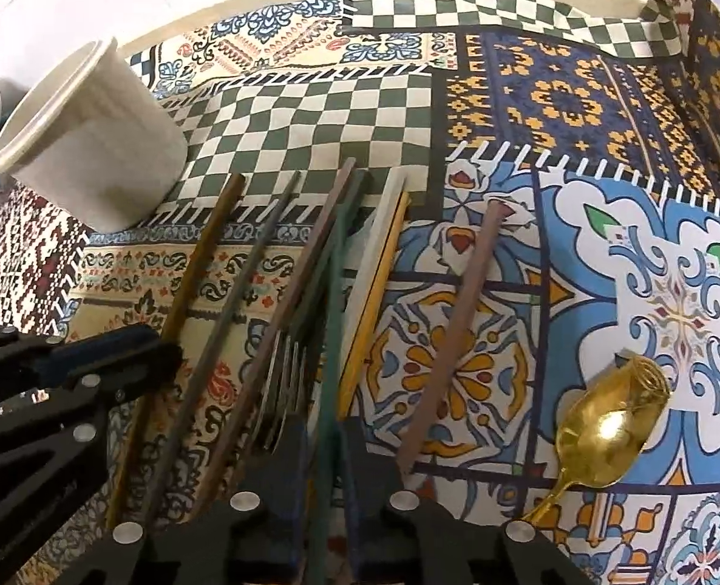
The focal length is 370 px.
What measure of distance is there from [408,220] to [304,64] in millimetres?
145

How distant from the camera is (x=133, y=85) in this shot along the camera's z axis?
0.141m

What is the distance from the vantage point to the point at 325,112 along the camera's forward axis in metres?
0.182

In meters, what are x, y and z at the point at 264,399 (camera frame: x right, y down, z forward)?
(-0.033, 0.037, 0.125)

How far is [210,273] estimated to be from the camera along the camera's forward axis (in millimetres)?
157

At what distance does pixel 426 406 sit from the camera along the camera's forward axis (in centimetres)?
11.8

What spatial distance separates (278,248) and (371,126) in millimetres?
77

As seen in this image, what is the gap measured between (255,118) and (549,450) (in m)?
0.210

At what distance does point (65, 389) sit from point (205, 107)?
196 mm

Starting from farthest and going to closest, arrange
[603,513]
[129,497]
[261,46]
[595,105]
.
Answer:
[261,46], [595,105], [129,497], [603,513]

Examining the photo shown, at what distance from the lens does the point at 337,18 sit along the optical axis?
213 millimetres

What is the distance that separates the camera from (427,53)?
0.191m

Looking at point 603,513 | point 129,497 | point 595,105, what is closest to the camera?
point 603,513

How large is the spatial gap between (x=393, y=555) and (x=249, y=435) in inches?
3.10

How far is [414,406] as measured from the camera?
0.395 feet

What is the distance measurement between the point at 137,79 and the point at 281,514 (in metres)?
0.203

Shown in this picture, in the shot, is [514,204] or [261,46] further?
[261,46]

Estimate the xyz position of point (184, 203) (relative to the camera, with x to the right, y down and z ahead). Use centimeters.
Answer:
(-9.0, -4.9, 17.8)

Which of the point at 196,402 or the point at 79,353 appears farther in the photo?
the point at 196,402

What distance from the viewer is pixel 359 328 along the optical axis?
132 mm

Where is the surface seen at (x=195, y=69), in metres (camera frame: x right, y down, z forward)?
(-0.122, -0.183, 0.240)

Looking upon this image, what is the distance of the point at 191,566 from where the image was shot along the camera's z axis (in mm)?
50
